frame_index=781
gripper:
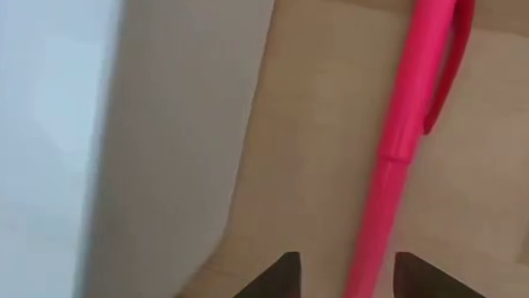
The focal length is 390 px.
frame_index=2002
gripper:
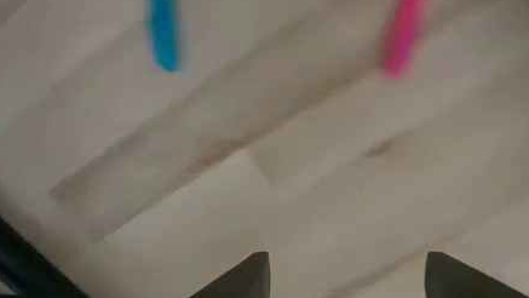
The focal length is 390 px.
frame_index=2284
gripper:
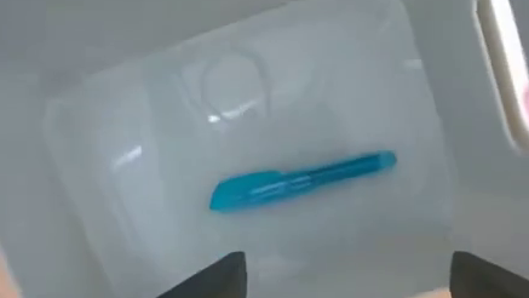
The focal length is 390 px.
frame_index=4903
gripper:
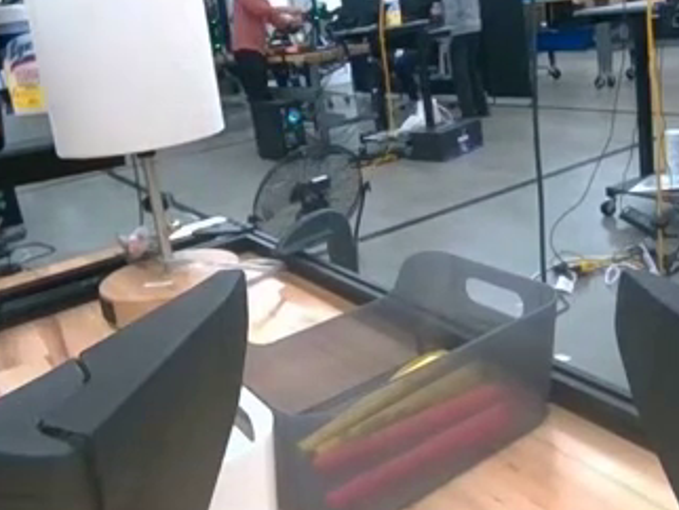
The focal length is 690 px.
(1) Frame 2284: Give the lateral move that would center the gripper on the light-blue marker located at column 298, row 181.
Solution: left 1.9cm
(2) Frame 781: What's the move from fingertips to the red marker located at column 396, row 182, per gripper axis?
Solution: right 1.5cm, then up 1.9cm, then forward 2.1cm
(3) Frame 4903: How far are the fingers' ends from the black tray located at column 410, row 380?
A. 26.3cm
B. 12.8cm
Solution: A
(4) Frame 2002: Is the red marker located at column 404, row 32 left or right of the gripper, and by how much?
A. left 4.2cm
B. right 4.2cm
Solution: B
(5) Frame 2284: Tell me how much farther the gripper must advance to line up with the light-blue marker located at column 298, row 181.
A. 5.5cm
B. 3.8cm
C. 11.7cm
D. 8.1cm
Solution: D
